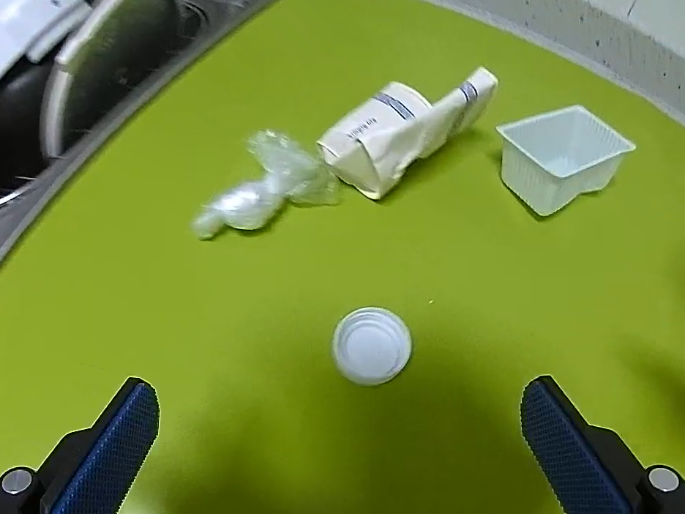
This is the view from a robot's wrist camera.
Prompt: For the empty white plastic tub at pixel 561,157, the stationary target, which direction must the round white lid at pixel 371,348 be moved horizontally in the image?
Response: right

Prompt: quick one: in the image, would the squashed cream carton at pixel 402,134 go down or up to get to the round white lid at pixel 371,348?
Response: down

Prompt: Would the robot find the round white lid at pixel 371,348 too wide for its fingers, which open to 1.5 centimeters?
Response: yes

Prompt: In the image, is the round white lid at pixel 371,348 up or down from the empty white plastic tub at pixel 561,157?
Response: down

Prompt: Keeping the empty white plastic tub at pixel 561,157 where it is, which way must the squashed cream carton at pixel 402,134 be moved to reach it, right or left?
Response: right

